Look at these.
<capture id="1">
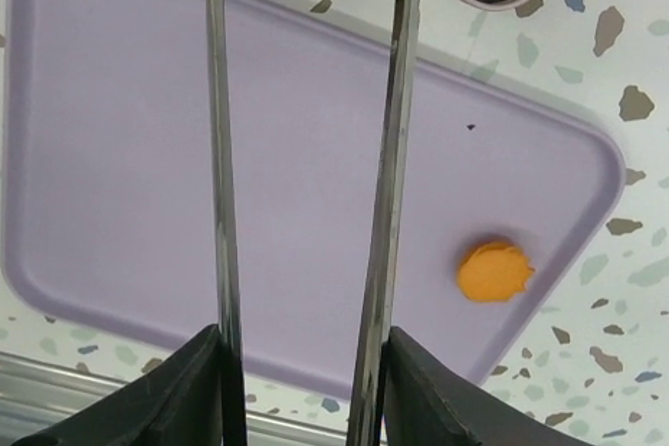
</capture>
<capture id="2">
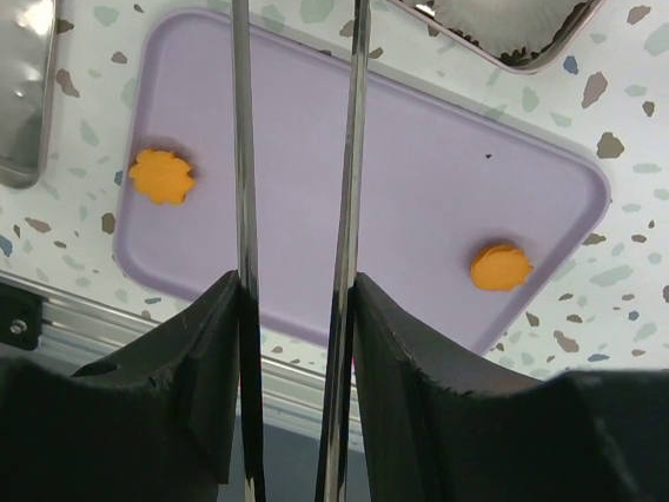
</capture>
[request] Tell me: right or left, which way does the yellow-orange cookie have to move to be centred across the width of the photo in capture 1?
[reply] left
